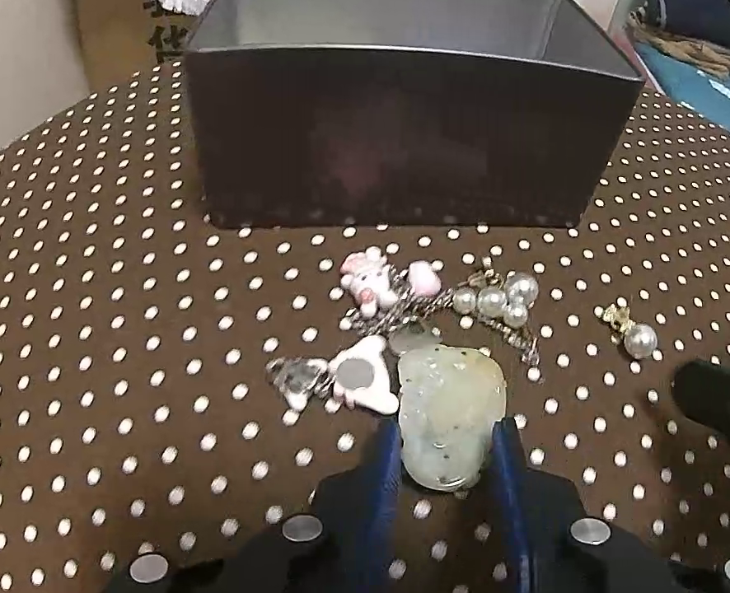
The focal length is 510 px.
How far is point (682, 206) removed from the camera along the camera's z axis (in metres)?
0.20

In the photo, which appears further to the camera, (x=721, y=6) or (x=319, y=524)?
(x=721, y=6)

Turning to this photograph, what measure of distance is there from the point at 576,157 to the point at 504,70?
45mm

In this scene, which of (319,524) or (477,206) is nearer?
(319,524)

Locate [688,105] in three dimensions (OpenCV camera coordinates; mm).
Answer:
(688, -431, 893)

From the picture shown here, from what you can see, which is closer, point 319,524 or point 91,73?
point 319,524

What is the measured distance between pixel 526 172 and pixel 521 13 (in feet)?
0.31

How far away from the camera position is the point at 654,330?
15.8 cm

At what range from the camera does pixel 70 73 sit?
2.726ft

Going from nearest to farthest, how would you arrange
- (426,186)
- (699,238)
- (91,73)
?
(426,186), (699,238), (91,73)

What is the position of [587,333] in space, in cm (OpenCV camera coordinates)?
(7.3, 1.2, 15.6)

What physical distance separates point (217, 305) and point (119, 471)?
5.9cm

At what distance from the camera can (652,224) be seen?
19.3 cm

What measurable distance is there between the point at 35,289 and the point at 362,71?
0.13 meters

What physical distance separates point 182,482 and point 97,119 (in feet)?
0.61

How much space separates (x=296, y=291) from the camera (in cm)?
16.0

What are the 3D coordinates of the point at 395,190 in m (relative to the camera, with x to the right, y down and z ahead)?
(0.010, -0.035, 0.167)

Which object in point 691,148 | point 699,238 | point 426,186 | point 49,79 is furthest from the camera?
point 49,79

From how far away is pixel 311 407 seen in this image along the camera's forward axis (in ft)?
0.45

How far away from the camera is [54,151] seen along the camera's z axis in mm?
202

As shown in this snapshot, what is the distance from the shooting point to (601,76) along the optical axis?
131 millimetres

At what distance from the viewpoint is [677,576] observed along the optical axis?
60mm

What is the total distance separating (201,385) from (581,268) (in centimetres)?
13.5
